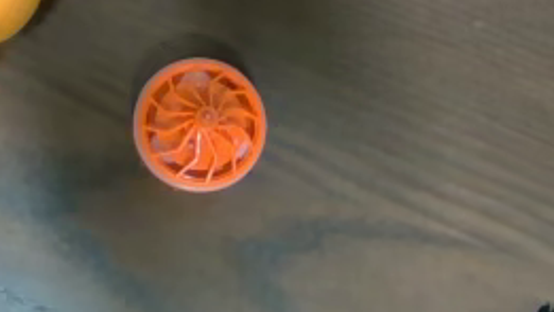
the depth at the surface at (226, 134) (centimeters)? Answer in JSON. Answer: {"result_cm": 26.1}
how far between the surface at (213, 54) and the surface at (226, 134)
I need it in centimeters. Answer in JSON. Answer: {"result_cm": 4.7}
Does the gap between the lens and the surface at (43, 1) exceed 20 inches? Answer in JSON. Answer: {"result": false}
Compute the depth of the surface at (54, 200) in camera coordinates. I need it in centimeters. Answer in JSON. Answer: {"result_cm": 26.9}
